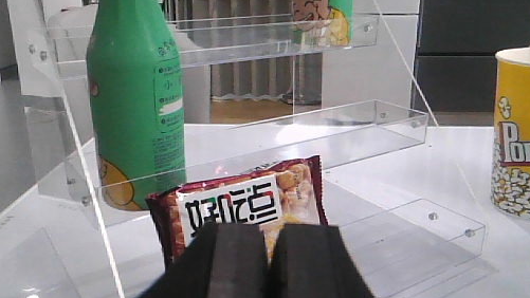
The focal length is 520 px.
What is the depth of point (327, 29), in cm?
52.6
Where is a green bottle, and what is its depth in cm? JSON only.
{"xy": [133, 55], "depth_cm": 34.9}
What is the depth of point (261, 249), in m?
0.105
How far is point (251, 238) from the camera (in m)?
0.109
